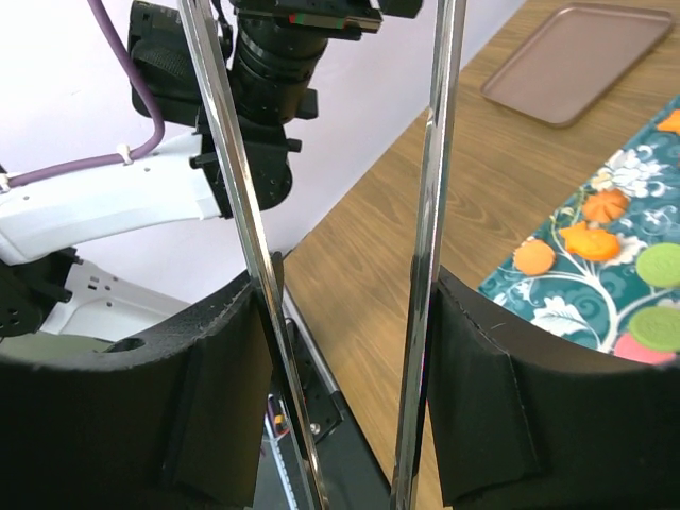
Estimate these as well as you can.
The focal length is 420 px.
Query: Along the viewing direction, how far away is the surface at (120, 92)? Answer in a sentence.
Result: It's roughly 576 millimetres from the lens.
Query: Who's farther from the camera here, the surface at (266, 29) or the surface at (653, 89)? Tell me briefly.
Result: The surface at (653, 89), by depth.
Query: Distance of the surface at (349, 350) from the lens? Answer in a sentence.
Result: Its depth is about 589 millimetres.
